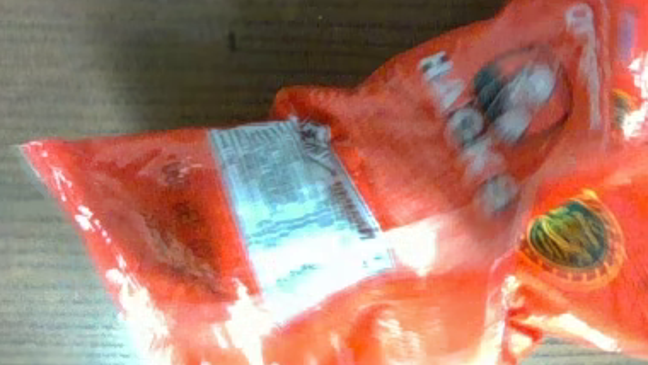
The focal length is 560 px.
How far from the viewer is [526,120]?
0.108m

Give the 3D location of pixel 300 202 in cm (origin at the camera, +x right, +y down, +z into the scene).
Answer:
(-0.4, 0.4, 10.7)

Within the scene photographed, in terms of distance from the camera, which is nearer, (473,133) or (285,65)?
(473,133)

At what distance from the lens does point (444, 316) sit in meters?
0.111

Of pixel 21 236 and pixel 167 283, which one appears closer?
pixel 167 283

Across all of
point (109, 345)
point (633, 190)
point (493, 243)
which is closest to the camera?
point (493, 243)

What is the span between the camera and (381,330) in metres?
0.113

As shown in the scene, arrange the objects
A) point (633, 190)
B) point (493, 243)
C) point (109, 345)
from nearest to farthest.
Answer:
1. point (493, 243)
2. point (633, 190)
3. point (109, 345)

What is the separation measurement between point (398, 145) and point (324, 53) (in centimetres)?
4.2

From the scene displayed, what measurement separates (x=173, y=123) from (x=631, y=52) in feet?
0.353

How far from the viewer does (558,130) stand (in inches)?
4.23

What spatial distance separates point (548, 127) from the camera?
0.107 m

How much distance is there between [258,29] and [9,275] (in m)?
0.094

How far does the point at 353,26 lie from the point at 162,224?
6.7 centimetres

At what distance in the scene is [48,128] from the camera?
147mm

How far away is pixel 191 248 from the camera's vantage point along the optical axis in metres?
0.109

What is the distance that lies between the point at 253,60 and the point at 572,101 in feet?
0.251

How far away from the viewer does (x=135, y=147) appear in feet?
0.363

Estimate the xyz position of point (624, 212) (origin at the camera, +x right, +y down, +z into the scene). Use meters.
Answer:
(0.080, 0.008, 0.139)

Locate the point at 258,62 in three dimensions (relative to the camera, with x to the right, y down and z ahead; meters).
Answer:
(-0.016, -0.030, 0.142)

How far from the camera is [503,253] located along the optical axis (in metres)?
0.108

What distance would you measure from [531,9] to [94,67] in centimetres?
10.2
